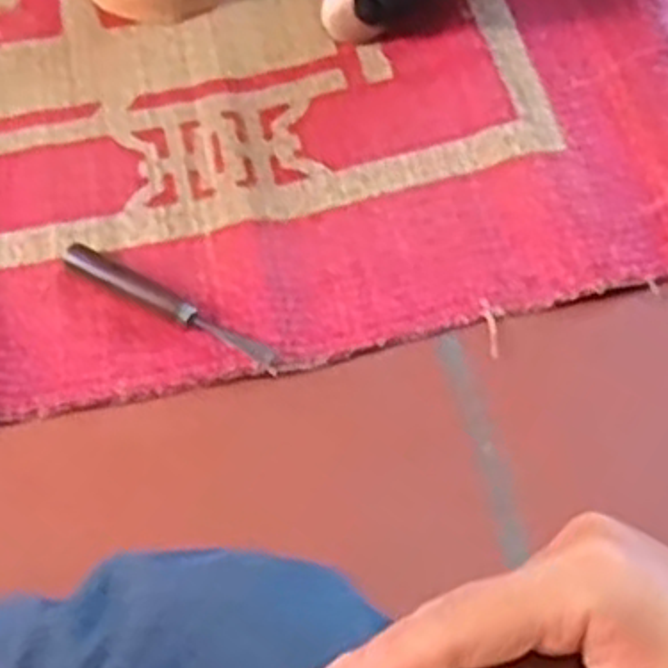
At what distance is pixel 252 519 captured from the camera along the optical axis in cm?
66.7

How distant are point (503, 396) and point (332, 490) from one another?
14.0 centimetres

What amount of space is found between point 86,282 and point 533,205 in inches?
12.82

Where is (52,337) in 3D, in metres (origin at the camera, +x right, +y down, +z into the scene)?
(-0.190, 0.002, 0.771)

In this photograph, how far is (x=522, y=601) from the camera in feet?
0.926

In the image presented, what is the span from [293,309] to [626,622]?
1.709 feet

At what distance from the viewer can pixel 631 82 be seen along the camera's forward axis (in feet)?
2.849

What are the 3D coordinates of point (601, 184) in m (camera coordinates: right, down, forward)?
(0.199, -0.111, 0.831)

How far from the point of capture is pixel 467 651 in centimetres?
28.3

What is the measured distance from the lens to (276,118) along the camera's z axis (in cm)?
89.2

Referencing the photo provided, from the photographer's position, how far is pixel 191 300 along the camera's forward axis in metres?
0.787

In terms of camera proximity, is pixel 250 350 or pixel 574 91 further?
pixel 574 91

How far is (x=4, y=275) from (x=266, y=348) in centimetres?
19.9

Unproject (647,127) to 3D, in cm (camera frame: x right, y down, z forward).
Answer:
(23.7, -15.7, 84.4)

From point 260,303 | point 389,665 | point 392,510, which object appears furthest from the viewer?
point 260,303

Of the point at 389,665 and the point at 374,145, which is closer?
the point at 389,665

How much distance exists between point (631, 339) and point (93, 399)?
36.7 cm

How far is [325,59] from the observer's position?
0.924 meters

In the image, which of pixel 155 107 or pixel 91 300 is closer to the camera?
pixel 91 300

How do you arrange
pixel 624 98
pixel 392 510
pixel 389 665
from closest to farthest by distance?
pixel 389 665 < pixel 392 510 < pixel 624 98

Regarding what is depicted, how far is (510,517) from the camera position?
0.716 meters

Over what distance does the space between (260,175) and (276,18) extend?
0.592 ft

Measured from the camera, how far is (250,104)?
895 millimetres
